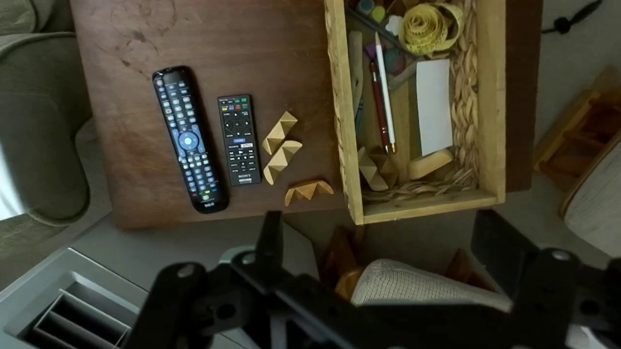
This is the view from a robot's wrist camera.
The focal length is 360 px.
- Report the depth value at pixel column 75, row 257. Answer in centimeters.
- Around 46.9 cm
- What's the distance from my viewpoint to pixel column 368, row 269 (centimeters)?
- Around 74.4 cm
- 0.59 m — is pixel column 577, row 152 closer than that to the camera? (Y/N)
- N
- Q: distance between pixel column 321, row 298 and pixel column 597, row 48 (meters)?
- Around 1.389 m
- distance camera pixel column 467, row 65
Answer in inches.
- Around 18.6 in
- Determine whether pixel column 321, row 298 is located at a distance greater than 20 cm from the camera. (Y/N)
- N
